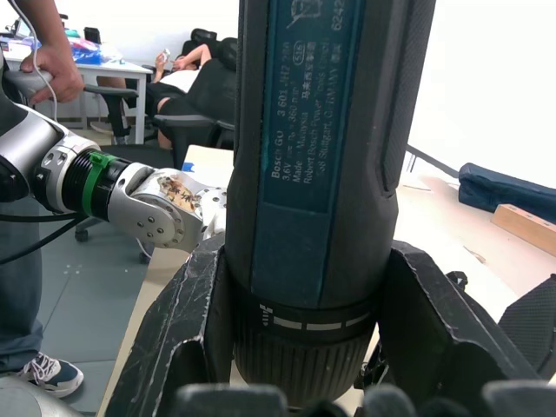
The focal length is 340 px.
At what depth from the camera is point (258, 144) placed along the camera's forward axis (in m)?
0.06

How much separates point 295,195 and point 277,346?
0.04 m

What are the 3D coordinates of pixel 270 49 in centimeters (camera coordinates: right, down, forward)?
(-0.2, -2.8, 5.9)

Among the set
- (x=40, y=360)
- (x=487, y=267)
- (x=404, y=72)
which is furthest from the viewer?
(x=40, y=360)

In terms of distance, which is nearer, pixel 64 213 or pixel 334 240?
pixel 334 240

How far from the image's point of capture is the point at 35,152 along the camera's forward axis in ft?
0.90

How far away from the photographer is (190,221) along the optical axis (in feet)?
0.85

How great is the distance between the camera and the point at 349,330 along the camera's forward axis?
0.251 feet

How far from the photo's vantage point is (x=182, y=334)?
0.189ft

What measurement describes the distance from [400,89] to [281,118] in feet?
0.07

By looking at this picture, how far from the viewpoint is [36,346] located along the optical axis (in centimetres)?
87.1

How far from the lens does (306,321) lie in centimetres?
7.3

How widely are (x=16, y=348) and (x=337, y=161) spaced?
3.456ft

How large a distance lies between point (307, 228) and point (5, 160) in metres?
0.29

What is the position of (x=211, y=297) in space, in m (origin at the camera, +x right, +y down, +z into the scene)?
(-0.013, 0.017, 0.064)

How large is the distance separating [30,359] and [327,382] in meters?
1.06

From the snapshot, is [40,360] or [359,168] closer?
[359,168]

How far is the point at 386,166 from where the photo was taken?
63 mm

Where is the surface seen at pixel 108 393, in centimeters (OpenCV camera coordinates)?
(-10.0, 10.7, 19.6)

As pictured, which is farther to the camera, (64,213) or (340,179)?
(64,213)

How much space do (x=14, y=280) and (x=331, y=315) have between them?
881 millimetres

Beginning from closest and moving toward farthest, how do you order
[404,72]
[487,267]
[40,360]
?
[404,72]
[487,267]
[40,360]

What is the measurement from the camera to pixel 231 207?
7.2 centimetres
